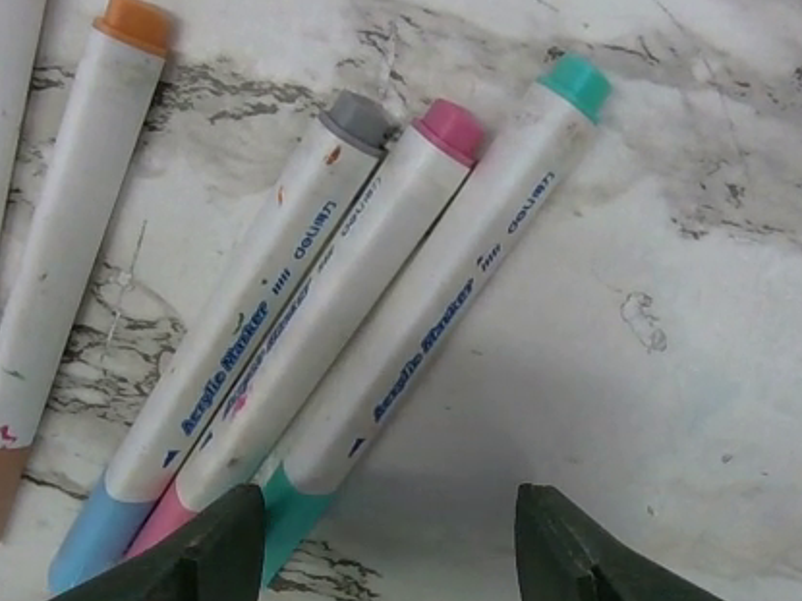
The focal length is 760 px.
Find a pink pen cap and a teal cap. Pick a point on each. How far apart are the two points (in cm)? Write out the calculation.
Pink pen cap: at (449, 126), depth ≈ 12.8 cm
Teal cap: at (572, 78), depth ≈ 12.4 cm
Offset in the image plane ≈ 2.1 cm
Depth offset = 12.8 - 12.4 = 0.4 cm
Total distance = √(offset in the image plane² + depth offset²) = √(2.1² + 0.4²) = 2.1 cm
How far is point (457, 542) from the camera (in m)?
0.161
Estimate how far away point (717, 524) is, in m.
0.153
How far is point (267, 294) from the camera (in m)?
0.141
